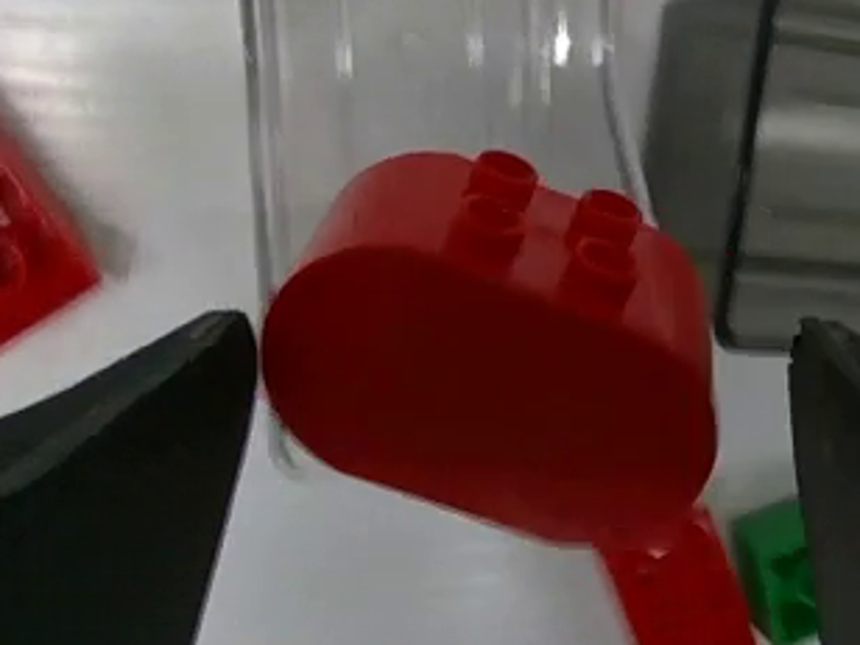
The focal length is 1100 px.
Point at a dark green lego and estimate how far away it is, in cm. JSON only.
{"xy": [774, 562], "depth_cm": 29.7}
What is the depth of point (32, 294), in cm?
23.0
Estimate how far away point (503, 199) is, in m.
0.145
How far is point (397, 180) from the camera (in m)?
0.147
